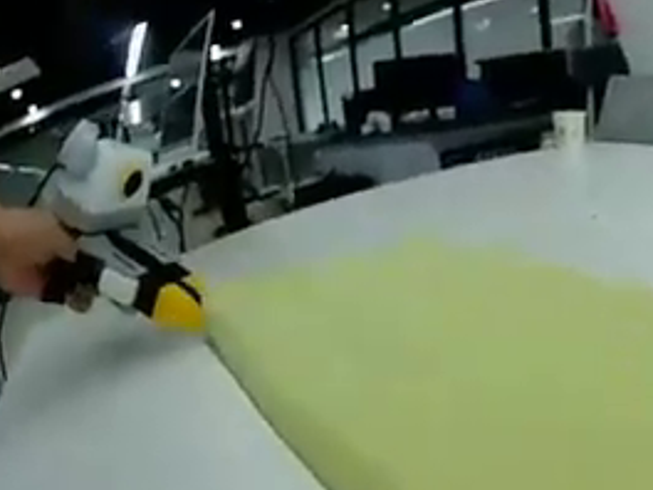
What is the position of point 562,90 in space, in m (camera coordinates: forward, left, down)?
(2.698, -1.245, -0.932)

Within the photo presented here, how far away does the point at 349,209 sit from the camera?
75.9 centimetres

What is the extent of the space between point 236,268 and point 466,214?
10.35 inches

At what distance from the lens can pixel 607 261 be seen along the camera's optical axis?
34.6 cm

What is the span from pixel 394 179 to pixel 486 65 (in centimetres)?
163.4

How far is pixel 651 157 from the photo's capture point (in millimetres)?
801

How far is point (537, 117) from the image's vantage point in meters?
2.471

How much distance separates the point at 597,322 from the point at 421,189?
55.5 cm

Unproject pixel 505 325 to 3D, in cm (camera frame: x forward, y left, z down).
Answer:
(26.4, -9.5, 4.2)

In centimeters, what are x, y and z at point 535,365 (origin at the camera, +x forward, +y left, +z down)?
(21.7, -9.3, 5.4)

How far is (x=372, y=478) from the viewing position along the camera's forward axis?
0.592ft

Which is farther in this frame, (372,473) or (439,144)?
(439,144)

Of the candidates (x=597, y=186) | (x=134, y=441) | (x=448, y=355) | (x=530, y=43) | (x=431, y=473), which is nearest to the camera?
(x=431, y=473)

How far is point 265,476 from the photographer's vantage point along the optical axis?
211 millimetres

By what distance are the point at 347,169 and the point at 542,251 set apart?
2.678 metres

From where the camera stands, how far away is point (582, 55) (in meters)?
2.391

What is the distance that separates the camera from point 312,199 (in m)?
3.100

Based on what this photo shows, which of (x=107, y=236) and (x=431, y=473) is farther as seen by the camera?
(x=107, y=236)

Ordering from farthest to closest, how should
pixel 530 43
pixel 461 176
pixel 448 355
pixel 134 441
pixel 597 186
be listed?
1. pixel 530 43
2. pixel 461 176
3. pixel 597 186
4. pixel 134 441
5. pixel 448 355

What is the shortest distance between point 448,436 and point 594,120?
8.663 feet

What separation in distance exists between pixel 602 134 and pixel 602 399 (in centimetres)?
251.3

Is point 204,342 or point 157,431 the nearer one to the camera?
point 157,431

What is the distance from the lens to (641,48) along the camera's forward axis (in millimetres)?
2205
